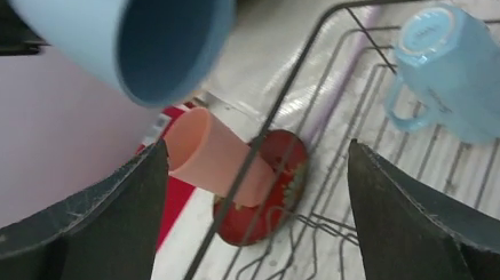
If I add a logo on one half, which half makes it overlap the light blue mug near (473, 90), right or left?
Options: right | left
right
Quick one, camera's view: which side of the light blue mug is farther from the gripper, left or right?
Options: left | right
right
